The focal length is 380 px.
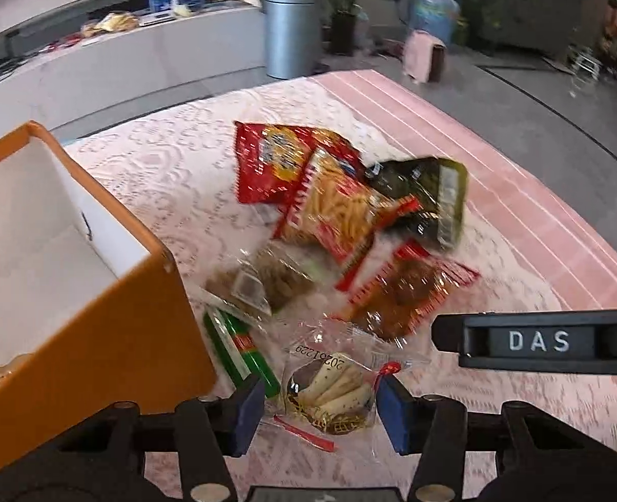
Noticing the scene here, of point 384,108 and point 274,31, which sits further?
point 274,31

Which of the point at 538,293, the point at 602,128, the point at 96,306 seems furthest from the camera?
the point at 602,128

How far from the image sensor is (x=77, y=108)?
4.188 feet

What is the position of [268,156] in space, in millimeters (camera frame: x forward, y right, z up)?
(294, -32, 74)

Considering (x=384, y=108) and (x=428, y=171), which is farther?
(x=384, y=108)

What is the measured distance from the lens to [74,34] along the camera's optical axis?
128.0 cm

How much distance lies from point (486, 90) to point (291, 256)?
1.804 m

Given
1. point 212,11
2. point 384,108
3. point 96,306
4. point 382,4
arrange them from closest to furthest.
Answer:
1. point 96,306
2. point 384,108
3. point 212,11
4. point 382,4

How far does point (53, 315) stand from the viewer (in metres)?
0.234

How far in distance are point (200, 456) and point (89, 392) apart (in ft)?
0.285

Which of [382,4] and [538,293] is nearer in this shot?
[538,293]

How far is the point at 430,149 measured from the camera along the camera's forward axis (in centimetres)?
40.5

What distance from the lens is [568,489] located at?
0.047 metres

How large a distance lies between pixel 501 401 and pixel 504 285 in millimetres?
101

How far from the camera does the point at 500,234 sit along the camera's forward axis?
1.047 feet

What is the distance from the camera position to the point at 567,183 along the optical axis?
1144 millimetres

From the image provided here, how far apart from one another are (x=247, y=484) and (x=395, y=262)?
18.3 centimetres

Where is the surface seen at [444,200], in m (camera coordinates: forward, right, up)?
(0.305, 0.113, 0.044)

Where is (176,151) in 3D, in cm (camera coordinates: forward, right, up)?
(38.2, -14.0, 10.8)

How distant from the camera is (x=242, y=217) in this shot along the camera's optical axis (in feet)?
1.031

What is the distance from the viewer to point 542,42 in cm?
226.0

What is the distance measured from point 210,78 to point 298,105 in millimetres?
1260

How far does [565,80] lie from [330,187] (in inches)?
115.24
